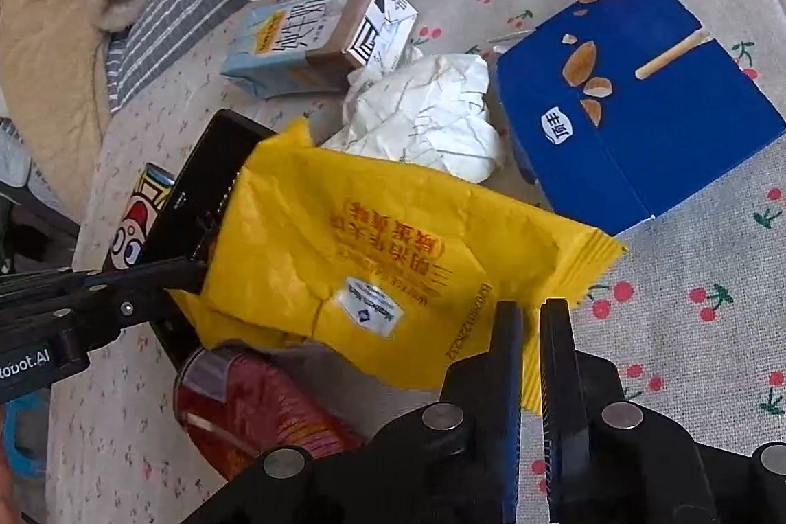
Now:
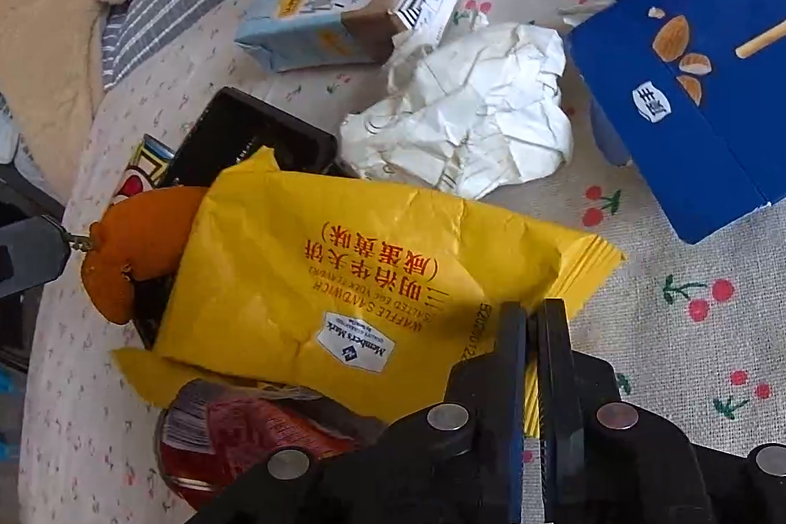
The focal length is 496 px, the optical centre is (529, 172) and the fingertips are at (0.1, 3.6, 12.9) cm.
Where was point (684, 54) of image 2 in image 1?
[589, 78]
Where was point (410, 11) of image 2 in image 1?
[363, 47]
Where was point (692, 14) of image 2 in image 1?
[601, 38]
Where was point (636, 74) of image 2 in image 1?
[545, 99]
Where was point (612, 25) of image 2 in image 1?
[530, 52]
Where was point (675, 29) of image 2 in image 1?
[583, 55]
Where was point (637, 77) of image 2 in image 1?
[546, 102]
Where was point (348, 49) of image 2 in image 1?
[316, 81]
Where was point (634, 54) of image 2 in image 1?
[546, 80]
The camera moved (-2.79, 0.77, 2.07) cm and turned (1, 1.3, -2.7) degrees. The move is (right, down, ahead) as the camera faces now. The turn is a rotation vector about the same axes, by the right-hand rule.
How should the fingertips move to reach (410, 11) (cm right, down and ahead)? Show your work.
Match in image 1: (363, 47)
Lens distortion: small
Without the rotation = (363, 47) rotated by (-1, -1.3, 2.7) degrees = (357, 47)
Parallax in x = 357 - 410 = -53 px
Pixels from centre = 357 - 529 = -172 px
Depth = (focal length × move right - pixels from centre × move ahead) / parallax = (496 × (-2.79) - (-172) × 2.07) / (-53) = (-1383.84 - (-356.04)) / (-53) = -1027.8 / (-53) = 19.4 cm
Right of the camera ≈ -5.0 cm
Down from the camera ≈ -6.7 cm
From the fingertips = (right, down, depth) - fingertips = (-5.0, -6.7, 19.4) - (0.1, 3.6, 12.9) = (-5.1, -10.3, 6.5) cm
Between the fingers? no
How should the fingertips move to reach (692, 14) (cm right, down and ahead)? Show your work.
Match in image 1: (601, 38)
Lens distortion: too large to triangulate
Depth by eye ≈ 14.0 cm
Right of the camera ≈ 5.0 cm
Down from the camera ≈ -4.8 cm
From the fingertips = (right, down, depth) - fingertips = (5.0, -4.8, 14.0) - (0.1, 3.6, 12.9) = (4.9, -8.4, 1.1) cm
Between the fingers? no
